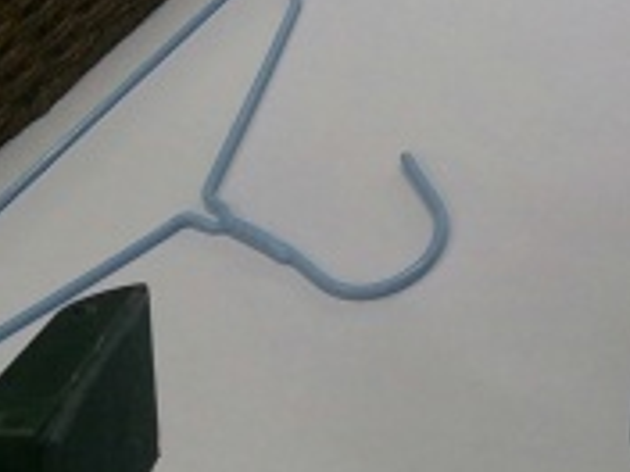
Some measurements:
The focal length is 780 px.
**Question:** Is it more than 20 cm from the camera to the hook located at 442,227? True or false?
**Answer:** true

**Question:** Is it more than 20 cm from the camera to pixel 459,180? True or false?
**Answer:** true

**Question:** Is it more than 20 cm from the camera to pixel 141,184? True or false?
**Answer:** true

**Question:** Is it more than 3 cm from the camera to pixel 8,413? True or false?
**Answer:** true

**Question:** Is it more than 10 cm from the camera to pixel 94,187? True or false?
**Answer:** true

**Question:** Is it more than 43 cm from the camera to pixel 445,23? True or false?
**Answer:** false

